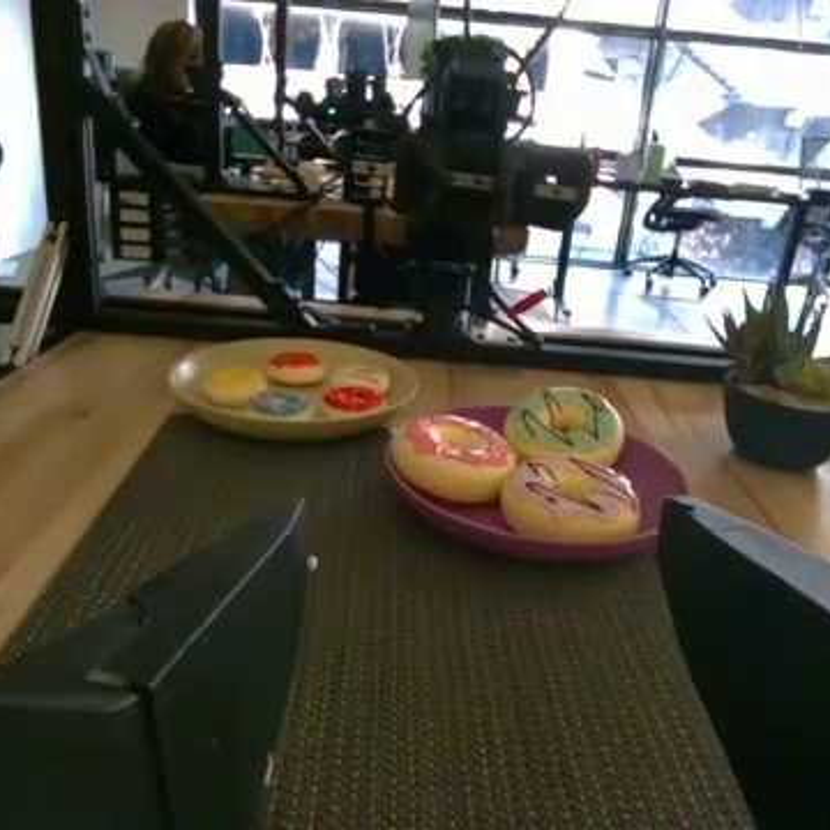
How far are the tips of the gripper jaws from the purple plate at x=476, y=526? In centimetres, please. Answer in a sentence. The Euclidean distance from the gripper fingertips to the purple plate is 31.9 cm.
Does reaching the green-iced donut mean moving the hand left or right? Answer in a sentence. In the photo, the green-iced donut is found to the right of the gripper.
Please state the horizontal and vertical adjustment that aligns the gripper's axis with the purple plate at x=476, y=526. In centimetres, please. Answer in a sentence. To center the purple plate at x=476, y=526 on the tool axis, the gripper moves 1.5 cm to the right and 15.3 cm down.
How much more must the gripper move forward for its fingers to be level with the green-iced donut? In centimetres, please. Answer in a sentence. The forward offset of the green-iced donut from the gripper's fingertips along the approach axis is 40.3 cm.
